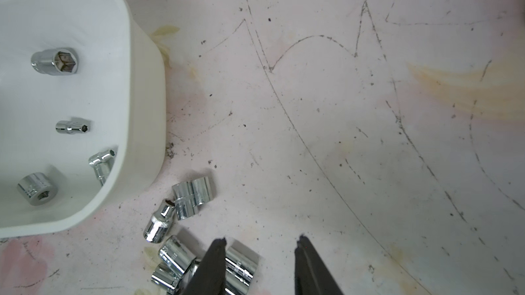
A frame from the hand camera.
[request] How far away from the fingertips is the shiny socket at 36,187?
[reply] I estimate 8.5 in.
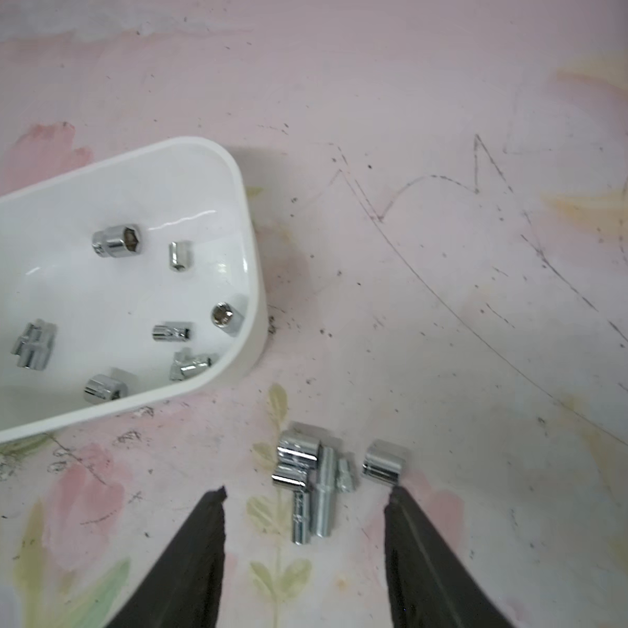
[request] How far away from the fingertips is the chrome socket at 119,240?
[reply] I estimate 10.0 in.
